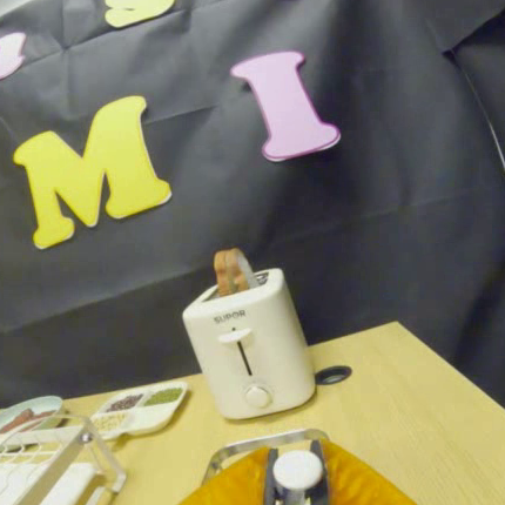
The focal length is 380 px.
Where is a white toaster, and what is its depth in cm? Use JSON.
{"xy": [246, 335], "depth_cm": 39.1}
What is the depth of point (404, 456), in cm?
27.9
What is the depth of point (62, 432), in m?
0.321
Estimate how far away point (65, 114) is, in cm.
64.2
